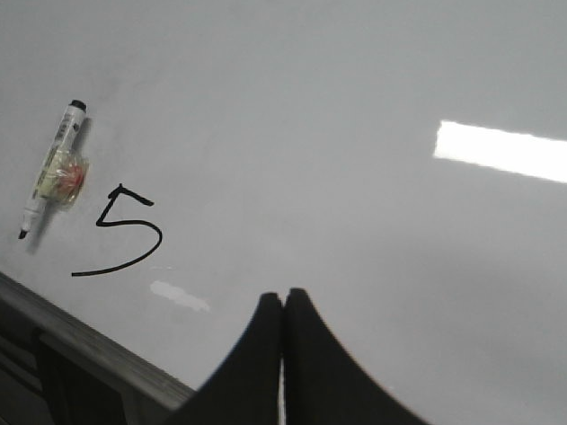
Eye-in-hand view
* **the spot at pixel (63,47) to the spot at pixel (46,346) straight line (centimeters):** 33.3
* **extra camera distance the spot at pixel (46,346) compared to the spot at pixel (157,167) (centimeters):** 13.4
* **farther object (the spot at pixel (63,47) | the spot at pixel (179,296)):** spot at pixel (63,47)
